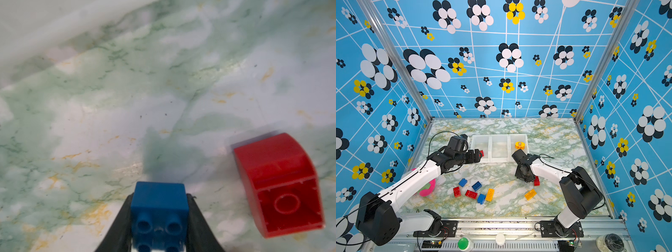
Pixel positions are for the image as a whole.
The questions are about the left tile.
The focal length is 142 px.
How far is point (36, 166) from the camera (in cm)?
12.4
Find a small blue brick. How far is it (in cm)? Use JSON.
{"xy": [158, 204], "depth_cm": 7.8}
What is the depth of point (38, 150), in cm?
12.0
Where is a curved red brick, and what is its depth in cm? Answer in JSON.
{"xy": [278, 181], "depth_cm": 7.9}
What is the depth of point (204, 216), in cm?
11.8
